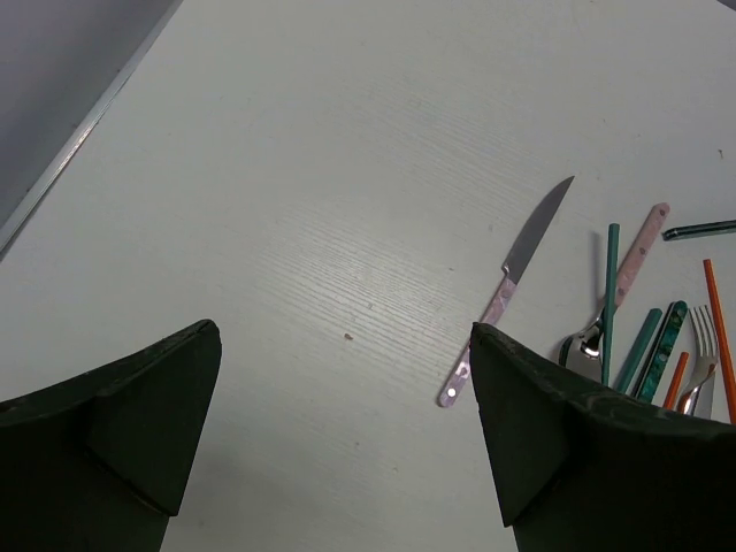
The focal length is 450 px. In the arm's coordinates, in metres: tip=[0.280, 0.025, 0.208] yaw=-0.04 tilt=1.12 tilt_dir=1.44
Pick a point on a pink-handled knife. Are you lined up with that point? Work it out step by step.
Pink-handled knife: pixel (507, 276)
Going straight down, the gripper lands at: (304, 360)
Error right in the image ≈ 0.166 m
Error up in the image ≈ 0.071 m
Image right, in the arm's axes = (cos(yaw), sin(yaw)) = (cos(-0.04), sin(-0.04)) = (0.999, -0.040)
Image up, in the arm's axes = (-sin(yaw), cos(yaw)) = (0.040, 0.999)
Move = error right × image right + error up × image up = 0.166 × (0.999, -0.040) + 0.071 × (0.040, 0.999) = (0.169, 0.064) m
Target = tip + move = (0.280, 0.025) + (0.169, 0.064) = (0.449, 0.089) m
Distance to move = √(0.169² + 0.064²) = 0.181 m
Lined up (within 0.02 m)? 0.181 ≥ 0.02, so no
